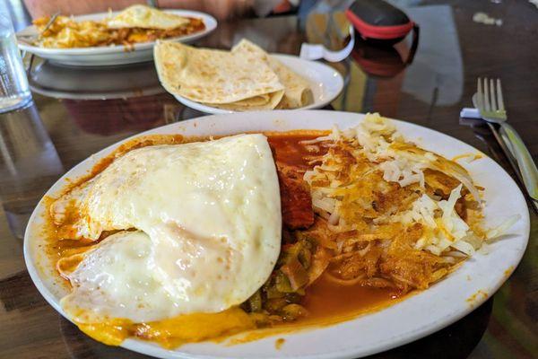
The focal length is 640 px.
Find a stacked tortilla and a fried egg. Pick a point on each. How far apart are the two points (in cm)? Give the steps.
Stacked tortilla: at (229, 77), depth ≈ 65.1 cm
Fried egg: at (175, 230), depth ≈ 39.3 cm
Offset across the image ≈ 13.5 cm
Depth offset = 65.1 - 39.3 = 25.8 cm
Straight-line distance = √(offset across the image² + depth offset²) = √(13.5² + 25.8²) = 29.1 cm
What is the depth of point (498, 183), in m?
0.46
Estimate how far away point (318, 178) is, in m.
0.48
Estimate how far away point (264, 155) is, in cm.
42.1
